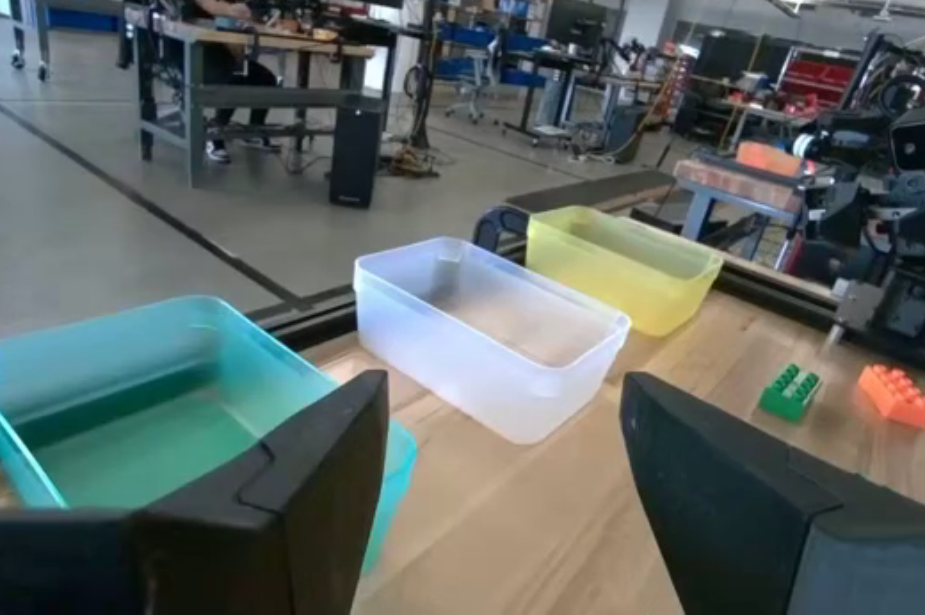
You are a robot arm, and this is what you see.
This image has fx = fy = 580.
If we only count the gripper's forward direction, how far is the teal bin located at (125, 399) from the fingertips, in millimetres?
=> Counting only the direction the gripper points, the teal bin located at (125, 399) is ahead of the jaw tips by 189 millimetres.
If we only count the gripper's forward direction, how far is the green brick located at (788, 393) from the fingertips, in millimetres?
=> Counting only the direction the gripper points, the green brick located at (788, 393) is ahead of the jaw tips by 319 millimetres.
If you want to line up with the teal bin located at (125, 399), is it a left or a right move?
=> To grasp the teal bin located at (125, 399), the jaws have to slide left.
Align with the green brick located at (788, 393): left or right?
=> From the hand's current position, the green brick located at (788, 393) is to the right.
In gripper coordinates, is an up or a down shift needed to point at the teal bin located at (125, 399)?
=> For pointing at the teal bin located at (125, 399), the required vertical shift in the gripper frame is down.
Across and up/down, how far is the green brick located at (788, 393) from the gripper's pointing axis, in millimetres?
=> The in-plane displacement from the gripper axis to the green brick located at (788, 393) amounts to 255 millimetres to the right and 176 millimetres down.
